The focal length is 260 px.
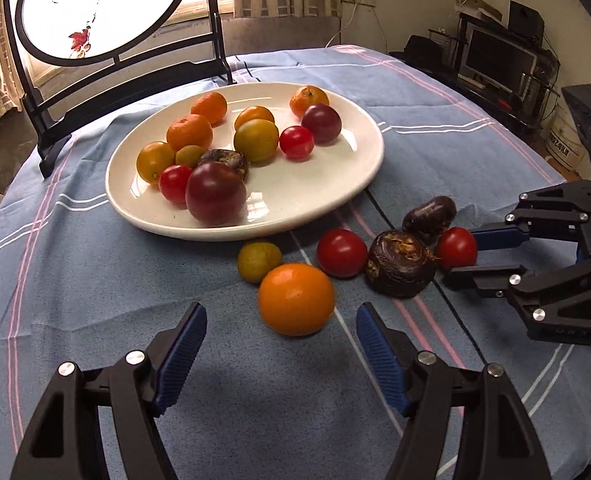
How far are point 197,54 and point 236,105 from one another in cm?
85.5

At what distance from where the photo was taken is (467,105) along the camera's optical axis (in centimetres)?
34.4

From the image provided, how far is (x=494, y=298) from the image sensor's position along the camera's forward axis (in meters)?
0.14

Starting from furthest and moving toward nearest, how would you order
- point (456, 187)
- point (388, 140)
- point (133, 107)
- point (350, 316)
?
1. point (133, 107)
2. point (388, 140)
3. point (456, 187)
4. point (350, 316)

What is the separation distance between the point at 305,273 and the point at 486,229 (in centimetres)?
13.1

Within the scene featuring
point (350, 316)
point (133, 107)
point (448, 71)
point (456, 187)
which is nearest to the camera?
point (350, 316)

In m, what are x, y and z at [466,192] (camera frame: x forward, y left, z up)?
(0.210, -0.170, 0.046)

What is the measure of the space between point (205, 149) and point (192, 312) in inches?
5.99

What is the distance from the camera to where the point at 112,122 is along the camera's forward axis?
306 millimetres

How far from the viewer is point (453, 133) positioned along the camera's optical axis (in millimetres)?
286

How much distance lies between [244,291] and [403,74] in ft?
1.80

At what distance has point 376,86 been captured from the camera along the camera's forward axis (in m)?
0.38

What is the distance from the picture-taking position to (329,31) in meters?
0.87

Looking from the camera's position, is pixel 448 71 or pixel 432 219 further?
pixel 448 71

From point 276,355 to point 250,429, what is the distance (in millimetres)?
43

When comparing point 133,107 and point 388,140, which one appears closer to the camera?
point 388,140

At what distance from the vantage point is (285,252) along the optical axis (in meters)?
0.17

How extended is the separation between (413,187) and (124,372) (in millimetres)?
232

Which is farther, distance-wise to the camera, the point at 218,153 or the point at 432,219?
the point at 218,153

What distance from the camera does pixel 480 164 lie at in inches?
9.57

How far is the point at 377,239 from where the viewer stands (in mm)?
152

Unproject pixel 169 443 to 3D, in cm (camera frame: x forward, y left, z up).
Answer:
(8.8, 6.2, -10.4)

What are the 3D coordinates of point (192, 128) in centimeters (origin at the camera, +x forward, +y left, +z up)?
(20.2, 9.1, 10.1)
